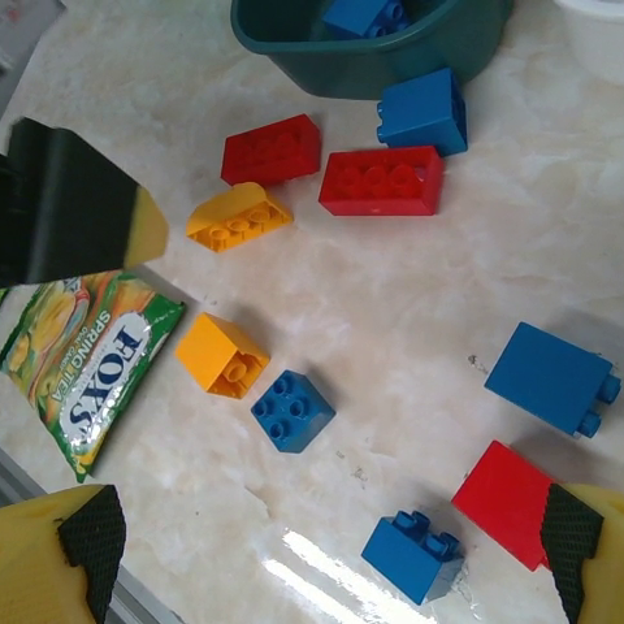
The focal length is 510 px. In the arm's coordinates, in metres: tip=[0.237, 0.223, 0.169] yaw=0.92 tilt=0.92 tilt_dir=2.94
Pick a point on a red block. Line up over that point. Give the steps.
Red block: pixel (506, 501)
Going straight down, the gripper lands at: (494, 504)
Error right in the picture ≈ 0.005 m
Error up in the picture ≈ 0.002 m
Picture right, in the arm's axes = (cos(yaw), sin(yaw)) = (cos(0.92), sin(0.92)) = (0.606, 0.796)
Picture up, in the arm's axes = (-sin(yaw), cos(yaw)) = (-0.796, 0.606)
Move = error right × picture right + error up × picture up = 0.005 × (0.606, 0.796) + 0.002 × (-0.796, 0.606) = (0.001, 0.005) m
Goal = tip + move = (0.237, 0.223) + (0.001, 0.005) = (0.238, 0.228) m
Distance to move = √(0.001² + 0.005²) = 0.005 m
Already lined up (within 0.02 m)? 0.005 < 0.02, so yes
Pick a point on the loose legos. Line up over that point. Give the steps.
Loose legos: pixel (293, 408)
Going straight down, the gripper lands at: (494, 504)
Error right in the picture ≈ -0.101 m
Error up in the picture ≈ 0.048 m
Picture right, in the arm's axes = (cos(yaw), sin(yaw)) = (cos(0.92), sin(0.92)) = (0.606, 0.796)
Picture up, in the arm's axes = (-sin(yaw), cos(yaw)) = (-0.796, 0.606)
Move = error right × picture right + error up × picture up = -0.101 × (0.606, 0.796) + 0.048 × (-0.796, 0.606) = (-0.099, -0.051) m
Goal = tip + move = (0.237, 0.223) + (-0.099, -0.051) = (0.138, 0.172) m
Distance to move = √((-0.099)² + (-0.051)²) = 0.111 m
Already lined up (within 0.02 m)? 0.111 ≥ 0.02, so no
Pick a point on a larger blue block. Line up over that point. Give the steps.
Larger blue block: pixel (554, 376)
Going straight down, the gripper lands at: (494, 504)
Error right in the picture ≈ 0.028 m
Error up in the picture ≈ 0.048 m
Picture right, in the arm's axes = (cos(yaw), sin(yaw)) = (cos(0.92), sin(0.92)) = (0.606, 0.796)
Picture up, in the arm's axes = (-sin(yaw), cos(yaw)) = (-0.796, 0.606)
Move = error right × picture right + error up × picture up = 0.028 × (0.606, 0.796) + 0.048 × (-0.796, 0.606) = (-0.021, 0.051) m
Goal = tip + move = (0.237, 0.223) + (-0.021, 0.051) = (0.216, 0.274) m
Distance to move = √((-0.021)² + 0.051²) = 0.055 m
Already lined up (within 0.02 m)? 0.055 ≥ 0.02, so no
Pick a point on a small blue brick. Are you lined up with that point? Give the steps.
Small blue brick: pixel (410, 553)
Going straight down, the gripper lands at: (494, 504)
Error right in the picture ≈ -0.035 m
Error up in the picture ≈ -0.018 m
Picture right, in the arm's axes = (cos(yaw), sin(yaw)) = (cos(0.92), sin(0.92)) = (0.606, 0.796)
Picture up, in the arm's axes = (-sin(yaw), cos(yaw)) = (-0.796, 0.606)
Move = error right × picture right + error up × picture up = -0.035 × (0.606, 0.796) + (-0.018) × (-0.796, 0.606) = (-0.007, -0.039) m
Goal = tip + move = (0.237, 0.223) + (-0.007, -0.039) = (0.230, 0.184) m
Distance to move = √((-0.007)² + (-0.039)²) = 0.040 m
Lined up (within 0.02 m)? 0.040 ≥ 0.02, so no
